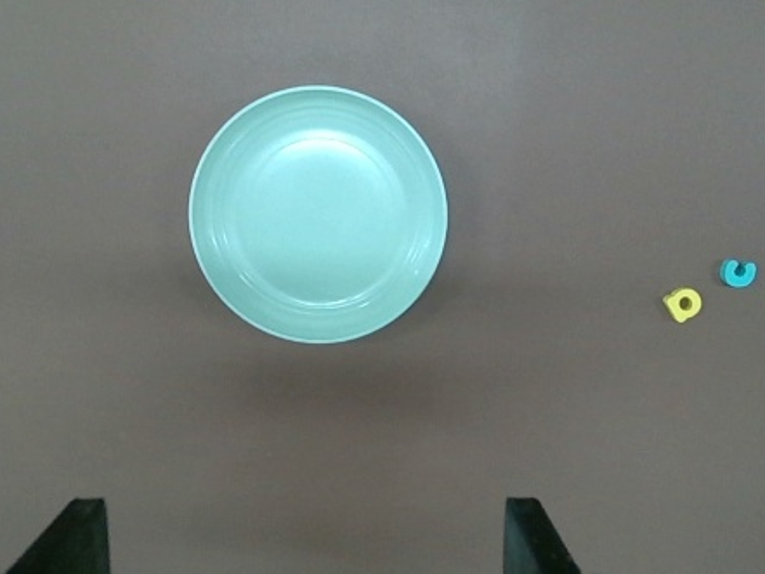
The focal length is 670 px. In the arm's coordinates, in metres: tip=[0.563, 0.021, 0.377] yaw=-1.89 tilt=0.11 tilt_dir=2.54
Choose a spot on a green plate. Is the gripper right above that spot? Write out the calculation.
Green plate: pixel (316, 215)
Going straight down, the gripper lands at: (353, 243)
Offset right in the image ~ -0.028 m
Offset up in the image ~ 0.022 m
Image right, in the arm's axes = (cos(yaw), sin(yaw)) = (cos(-1.89), sin(-1.89)) = (-0.314, -0.949)
Image up, in the arm's axes = (-sin(yaw), cos(yaw)) = (0.949, -0.314)
Move = offset right * image right + offset up * image up = -0.028 * (-0.314, -0.949) + 0.022 * (0.949, -0.314) = (0.030, 0.020) m
New position = tip + move = (0.563, 0.021) + (0.030, 0.020) = (0.593, 0.041) m
Distance to move = sqrt(0.030**2 + 0.020**2) = 0.036 m
Lined up (within 0.02 m)? 0.036 >= 0.02, so no
